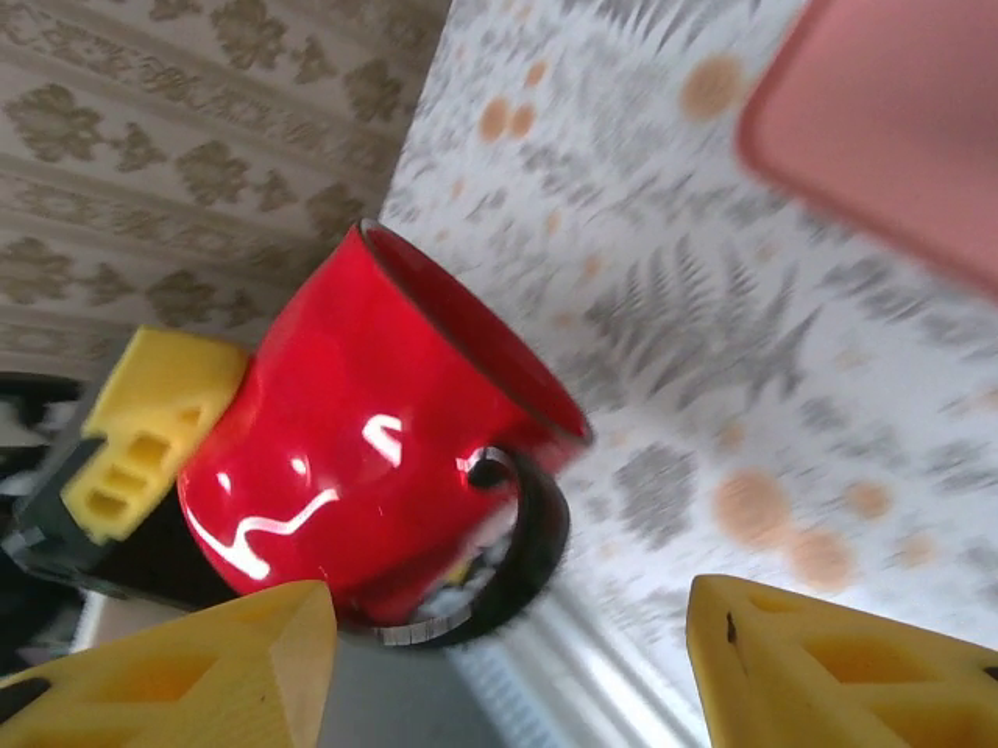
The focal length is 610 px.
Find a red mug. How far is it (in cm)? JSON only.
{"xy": [385, 388], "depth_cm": 13.4}
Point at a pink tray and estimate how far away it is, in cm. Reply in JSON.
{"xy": [870, 116], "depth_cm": 29.3}
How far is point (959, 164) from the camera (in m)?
0.264
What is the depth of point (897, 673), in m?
0.067
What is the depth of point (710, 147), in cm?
36.3
